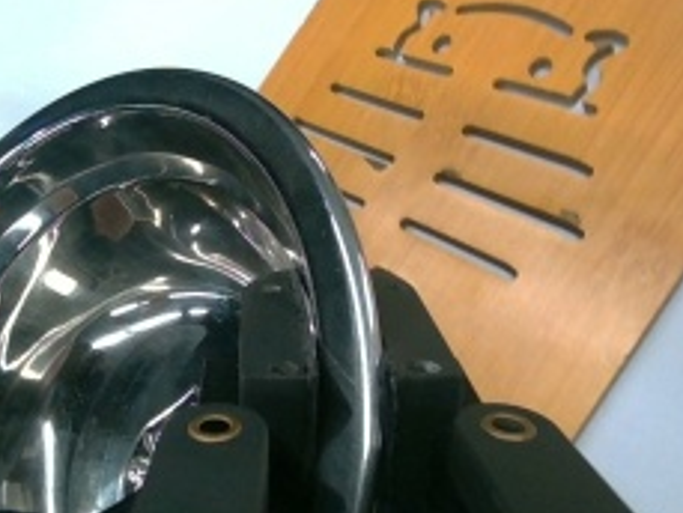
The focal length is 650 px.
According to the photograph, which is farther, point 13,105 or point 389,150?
point 13,105

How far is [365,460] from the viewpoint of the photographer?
7.2 centimetres

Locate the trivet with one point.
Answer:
(565, 165)

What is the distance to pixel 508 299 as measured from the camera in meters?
0.156

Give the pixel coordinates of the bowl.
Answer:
(85, 377)

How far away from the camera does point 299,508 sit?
0.074m

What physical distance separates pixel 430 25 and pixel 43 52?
0.208m

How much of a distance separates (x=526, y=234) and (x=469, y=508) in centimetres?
10.4

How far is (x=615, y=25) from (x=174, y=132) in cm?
11.6

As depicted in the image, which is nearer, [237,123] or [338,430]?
[338,430]

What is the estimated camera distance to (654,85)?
162 millimetres

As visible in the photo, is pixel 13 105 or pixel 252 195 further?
pixel 13 105

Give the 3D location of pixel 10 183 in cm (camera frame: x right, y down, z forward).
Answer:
(-8.1, -1.8, 15.1)

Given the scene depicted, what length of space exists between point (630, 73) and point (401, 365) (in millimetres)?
123

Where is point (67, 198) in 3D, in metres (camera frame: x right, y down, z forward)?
(-0.068, -0.014, 0.154)

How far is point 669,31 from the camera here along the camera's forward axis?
16.6cm

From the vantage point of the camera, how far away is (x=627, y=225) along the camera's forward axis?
15.1cm

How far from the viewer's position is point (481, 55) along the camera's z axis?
0.614 feet

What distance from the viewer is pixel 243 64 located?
0.772ft
